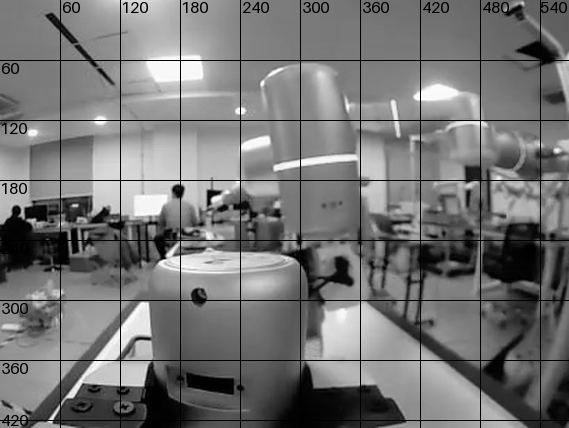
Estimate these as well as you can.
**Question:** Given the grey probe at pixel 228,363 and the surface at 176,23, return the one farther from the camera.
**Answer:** The surface at 176,23.

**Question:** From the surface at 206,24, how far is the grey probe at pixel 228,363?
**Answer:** About 282 centimeters.

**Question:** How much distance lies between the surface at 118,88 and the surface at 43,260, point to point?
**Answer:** About 335 centimeters.

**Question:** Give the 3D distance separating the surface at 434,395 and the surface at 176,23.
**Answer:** About 285 centimeters.

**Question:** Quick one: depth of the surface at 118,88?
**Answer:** About 320 centimeters.

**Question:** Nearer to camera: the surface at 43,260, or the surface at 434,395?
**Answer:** The surface at 434,395.

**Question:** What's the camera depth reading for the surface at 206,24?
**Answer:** About 219 centimeters.

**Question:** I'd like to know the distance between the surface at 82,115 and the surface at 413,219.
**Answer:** About 553 centimeters.

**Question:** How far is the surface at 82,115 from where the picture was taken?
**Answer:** About 360 centimeters.

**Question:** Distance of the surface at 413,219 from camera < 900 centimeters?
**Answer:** Yes.

